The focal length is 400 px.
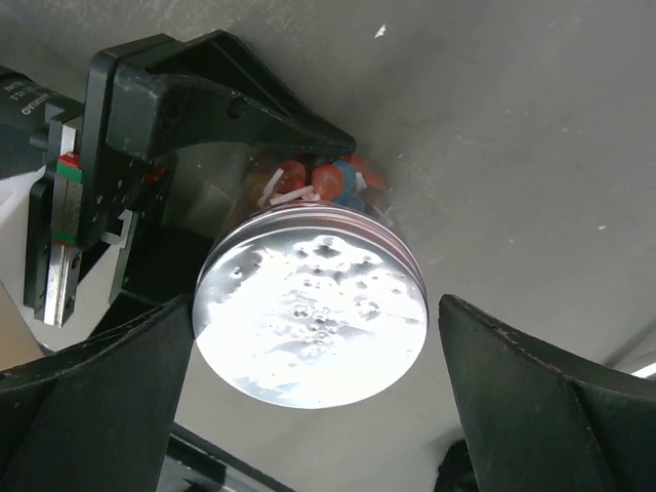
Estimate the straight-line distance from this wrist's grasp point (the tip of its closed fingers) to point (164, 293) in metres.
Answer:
0.083

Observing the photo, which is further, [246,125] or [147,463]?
[246,125]

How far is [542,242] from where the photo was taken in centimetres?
23.8

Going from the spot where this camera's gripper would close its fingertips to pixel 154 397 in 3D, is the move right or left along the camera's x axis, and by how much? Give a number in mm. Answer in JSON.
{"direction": "left", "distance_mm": 45}

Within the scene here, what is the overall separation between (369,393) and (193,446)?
0.259 m

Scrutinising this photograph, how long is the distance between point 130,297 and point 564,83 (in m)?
0.231

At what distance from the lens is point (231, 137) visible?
0.144 metres

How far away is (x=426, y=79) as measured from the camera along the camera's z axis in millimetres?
196

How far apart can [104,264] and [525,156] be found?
256 millimetres

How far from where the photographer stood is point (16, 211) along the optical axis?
11.1cm

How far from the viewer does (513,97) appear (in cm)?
19.9

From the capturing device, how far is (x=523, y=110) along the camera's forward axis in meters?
0.202

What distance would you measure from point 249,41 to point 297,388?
0.520 ft

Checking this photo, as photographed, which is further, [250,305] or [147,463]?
[250,305]

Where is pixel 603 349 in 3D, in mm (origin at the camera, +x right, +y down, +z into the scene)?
(193, 70, 278)

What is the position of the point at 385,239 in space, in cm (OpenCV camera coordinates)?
(1.9, -0.3, 13.0)

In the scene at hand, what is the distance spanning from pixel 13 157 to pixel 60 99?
2.7 cm

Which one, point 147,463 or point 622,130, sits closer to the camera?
point 147,463

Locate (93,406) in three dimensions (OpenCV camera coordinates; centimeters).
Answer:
(-4.8, 3.2, 8.1)

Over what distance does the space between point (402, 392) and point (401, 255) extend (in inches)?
8.02

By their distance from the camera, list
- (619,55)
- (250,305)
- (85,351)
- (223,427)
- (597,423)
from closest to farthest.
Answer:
(597,423) < (85,351) < (250,305) < (619,55) < (223,427)

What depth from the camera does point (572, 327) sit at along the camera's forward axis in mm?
269

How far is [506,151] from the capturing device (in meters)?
0.212

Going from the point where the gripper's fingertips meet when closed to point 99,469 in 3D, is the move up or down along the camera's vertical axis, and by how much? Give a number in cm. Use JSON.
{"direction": "down", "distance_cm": 2.7}

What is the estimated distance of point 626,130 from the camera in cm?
20.6

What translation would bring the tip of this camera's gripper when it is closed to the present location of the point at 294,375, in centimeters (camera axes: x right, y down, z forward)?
(-0.9, 2.8, 0.4)

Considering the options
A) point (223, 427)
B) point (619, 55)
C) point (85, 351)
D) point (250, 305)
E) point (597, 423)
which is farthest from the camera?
point (223, 427)
